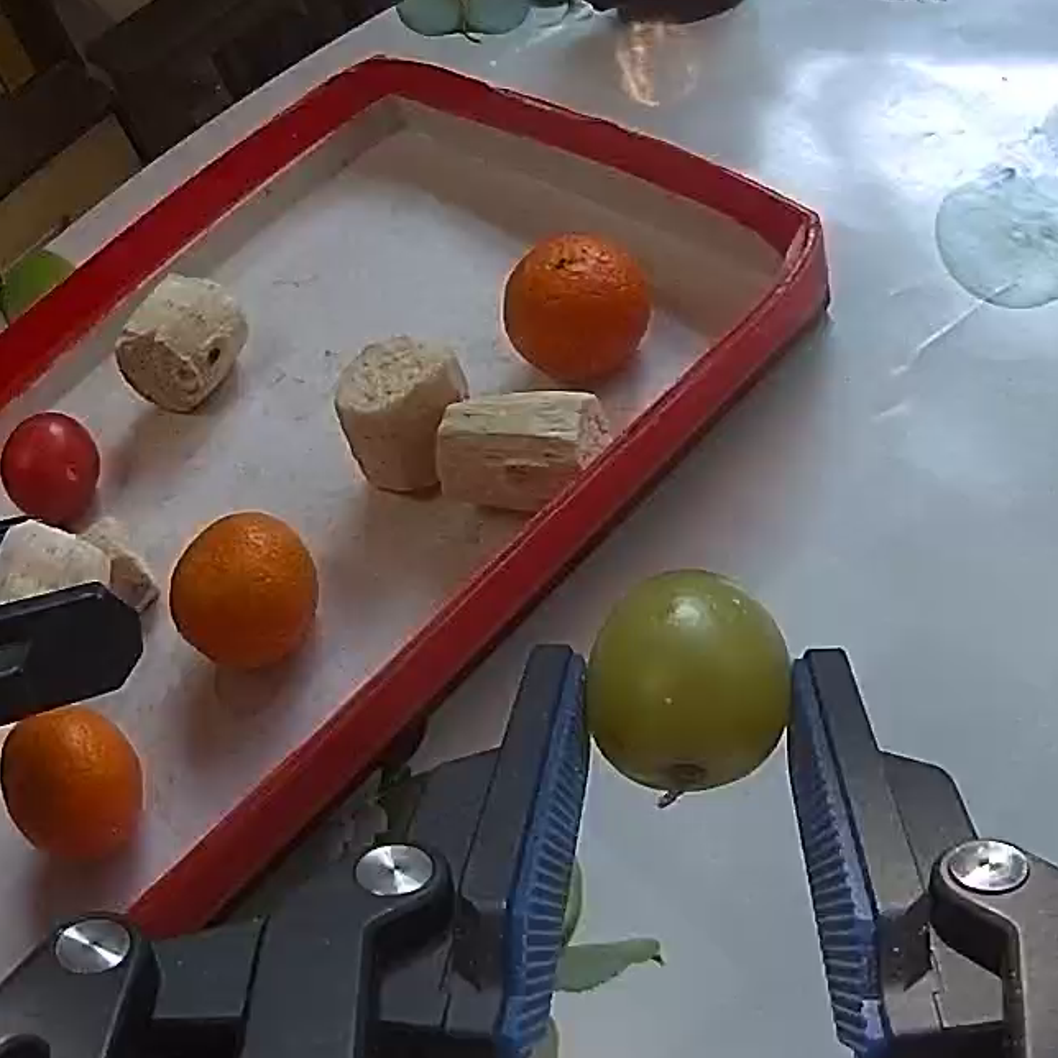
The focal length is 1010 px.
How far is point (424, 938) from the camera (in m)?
0.075
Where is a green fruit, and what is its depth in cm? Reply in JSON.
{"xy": [685, 697], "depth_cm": 11.5}
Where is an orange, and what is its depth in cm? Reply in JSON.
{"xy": [247, 579], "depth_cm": 20.0}
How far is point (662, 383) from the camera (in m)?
0.252
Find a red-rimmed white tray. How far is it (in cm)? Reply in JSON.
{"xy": [385, 207], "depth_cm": 32.5}
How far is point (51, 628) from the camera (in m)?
0.139
